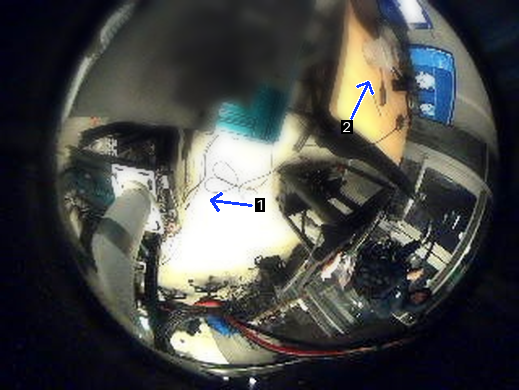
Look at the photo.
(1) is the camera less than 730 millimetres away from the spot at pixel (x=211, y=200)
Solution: no
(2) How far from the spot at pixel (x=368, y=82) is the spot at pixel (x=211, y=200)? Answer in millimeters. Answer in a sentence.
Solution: I get 1356 millimetres.
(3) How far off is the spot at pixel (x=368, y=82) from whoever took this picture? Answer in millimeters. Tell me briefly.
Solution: Looks like 306 millimetres.
